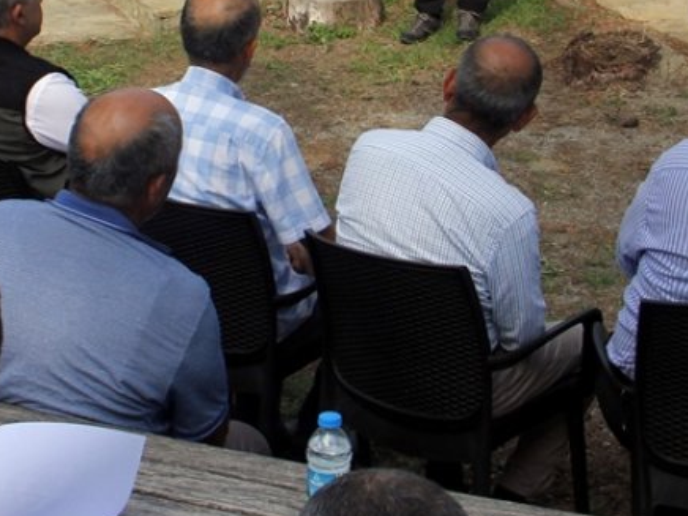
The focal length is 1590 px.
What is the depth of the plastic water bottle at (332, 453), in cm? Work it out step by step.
Edges: (328, 410), (329, 484)
True span ≈ 13.3 cm
Span in pixels = √((329 - 328)² + (484 - 410)²) = 74 px
Distance from the camera = focal length × true span / span in pixels = 1590 × 13.3 / 74 = 285.8 cm
